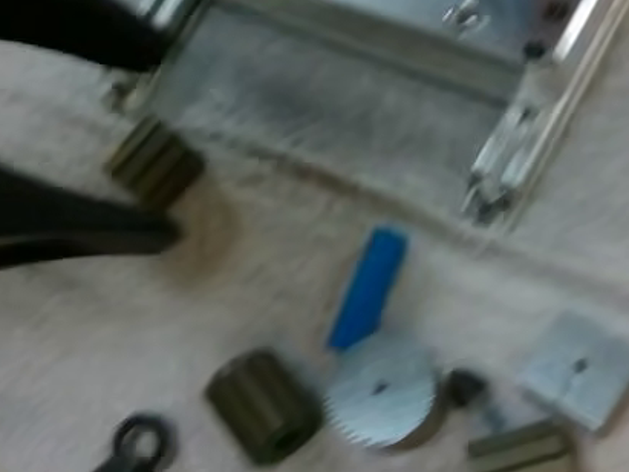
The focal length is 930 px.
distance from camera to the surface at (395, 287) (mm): 454
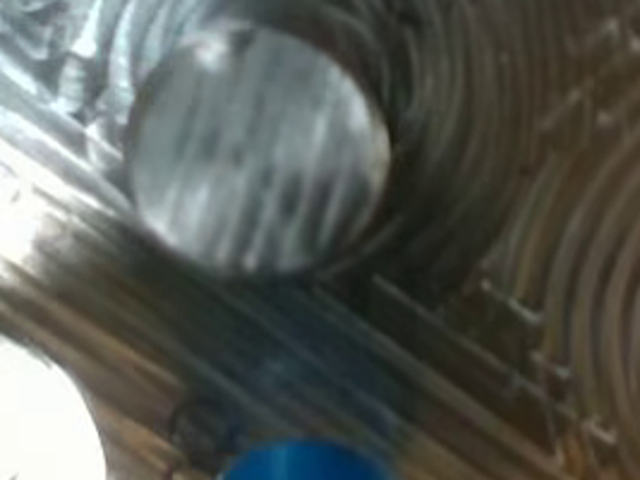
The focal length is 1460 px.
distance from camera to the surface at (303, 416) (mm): 141
